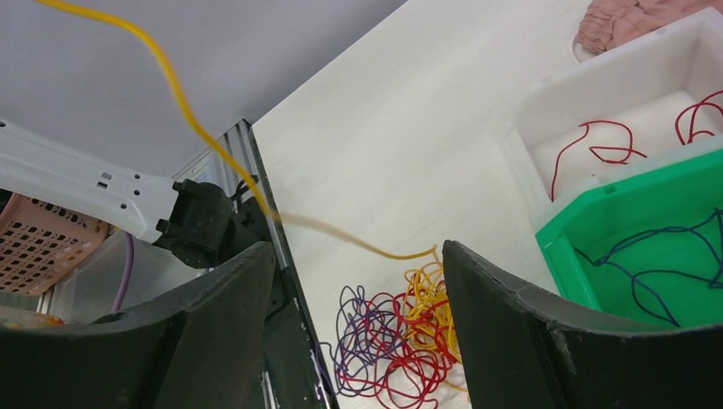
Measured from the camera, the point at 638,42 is 30.3 centimeters away.
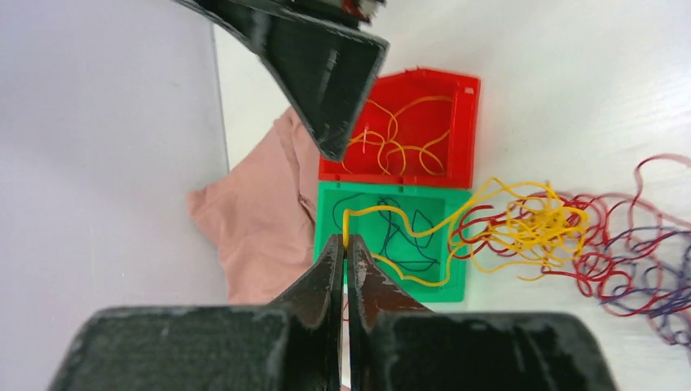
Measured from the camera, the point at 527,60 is 36.6 centimeters away.
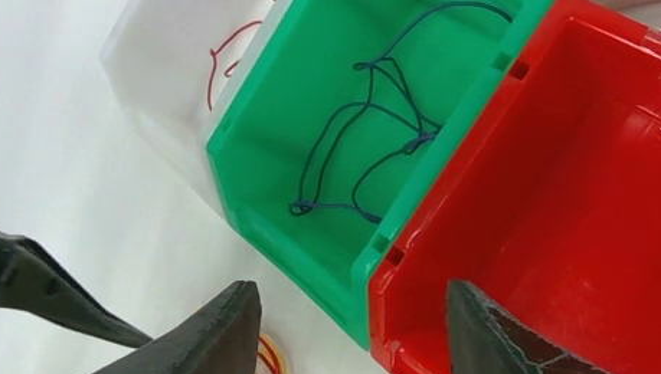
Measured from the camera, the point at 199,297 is 41.5 centimeters away.
